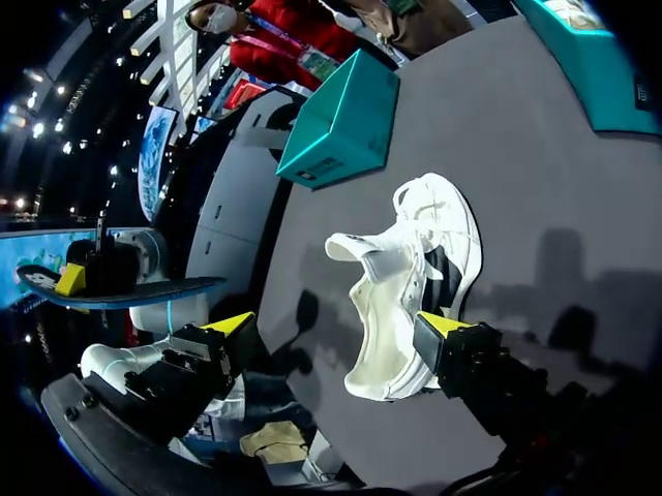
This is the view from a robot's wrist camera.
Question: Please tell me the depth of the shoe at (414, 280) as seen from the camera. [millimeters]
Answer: 187

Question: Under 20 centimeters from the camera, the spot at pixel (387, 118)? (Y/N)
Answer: N

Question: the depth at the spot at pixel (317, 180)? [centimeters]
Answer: 63.4

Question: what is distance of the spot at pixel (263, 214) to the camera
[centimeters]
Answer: 253.0

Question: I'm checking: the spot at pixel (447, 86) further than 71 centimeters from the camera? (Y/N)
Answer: N

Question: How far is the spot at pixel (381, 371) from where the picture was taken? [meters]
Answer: 0.199

